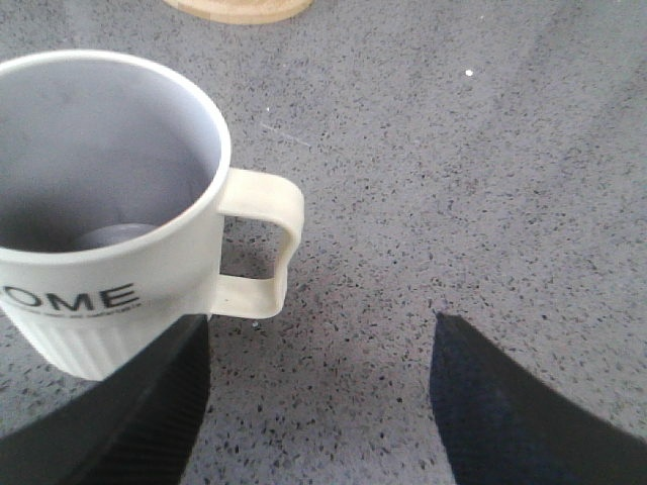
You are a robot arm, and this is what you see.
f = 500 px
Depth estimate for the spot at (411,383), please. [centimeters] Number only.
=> 21.7
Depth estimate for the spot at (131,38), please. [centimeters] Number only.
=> 31.8
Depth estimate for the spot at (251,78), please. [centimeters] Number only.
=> 31.7
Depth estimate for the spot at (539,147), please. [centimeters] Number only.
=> 32.6
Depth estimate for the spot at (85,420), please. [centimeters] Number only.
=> 7.1
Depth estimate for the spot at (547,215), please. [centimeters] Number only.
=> 29.0
